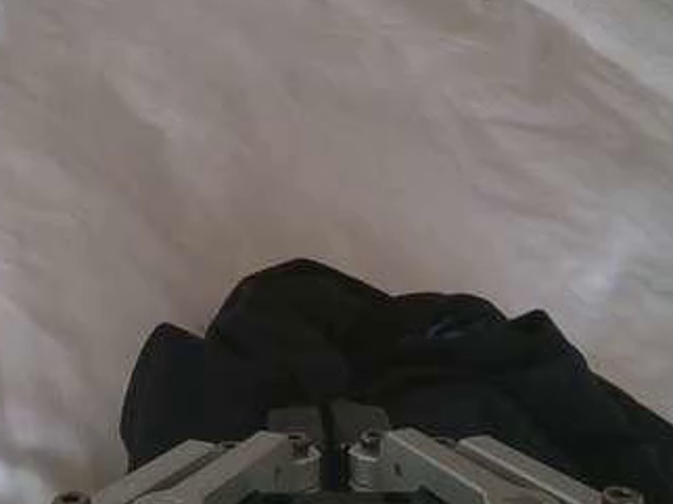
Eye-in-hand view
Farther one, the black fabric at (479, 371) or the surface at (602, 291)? the surface at (602, 291)
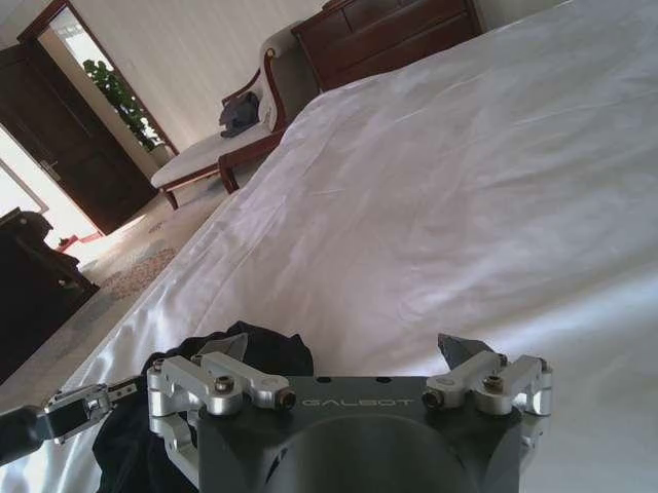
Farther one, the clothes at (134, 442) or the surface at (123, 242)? the surface at (123, 242)
